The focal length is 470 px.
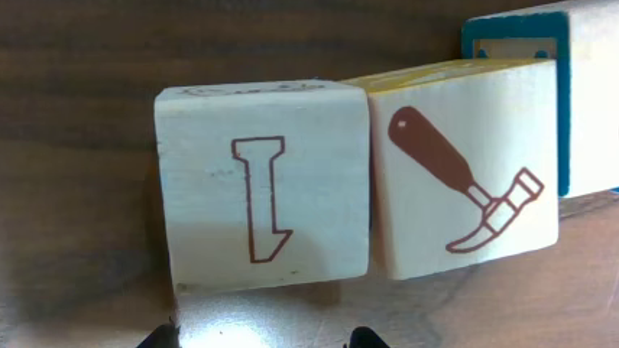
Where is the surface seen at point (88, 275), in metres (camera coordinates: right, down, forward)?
(-0.047, 0.021, 0.094)

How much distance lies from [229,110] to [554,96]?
51mm

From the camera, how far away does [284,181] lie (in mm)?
69

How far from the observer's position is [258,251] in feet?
0.231

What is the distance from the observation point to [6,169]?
0.086 meters

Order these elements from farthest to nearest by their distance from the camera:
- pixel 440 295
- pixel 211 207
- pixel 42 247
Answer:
pixel 440 295, pixel 42 247, pixel 211 207

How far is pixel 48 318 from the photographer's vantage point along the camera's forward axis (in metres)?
0.094

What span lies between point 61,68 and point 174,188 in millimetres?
40

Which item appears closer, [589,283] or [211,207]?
[211,207]

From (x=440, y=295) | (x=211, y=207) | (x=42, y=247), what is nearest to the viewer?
(x=211, y=207)

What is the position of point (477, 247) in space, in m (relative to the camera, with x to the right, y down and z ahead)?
(0.027, 0.012, 0.079)

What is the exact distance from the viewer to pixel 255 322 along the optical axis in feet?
0.348

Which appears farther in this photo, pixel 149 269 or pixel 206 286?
pixel 149 269

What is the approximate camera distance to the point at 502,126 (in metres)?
0.076

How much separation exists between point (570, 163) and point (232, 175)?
5.5 centimetres

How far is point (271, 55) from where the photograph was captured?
0.093 m

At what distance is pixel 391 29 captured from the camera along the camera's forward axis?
9.8cm

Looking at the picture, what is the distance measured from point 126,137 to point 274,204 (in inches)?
1.54

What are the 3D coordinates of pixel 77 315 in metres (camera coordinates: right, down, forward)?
(-0.050, 0.031, 0.096)

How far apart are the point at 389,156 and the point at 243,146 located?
0.022 m

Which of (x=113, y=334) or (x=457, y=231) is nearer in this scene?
(x=457, y=231)

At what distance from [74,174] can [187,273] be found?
3.8cm

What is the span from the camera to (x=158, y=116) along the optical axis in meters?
0.063
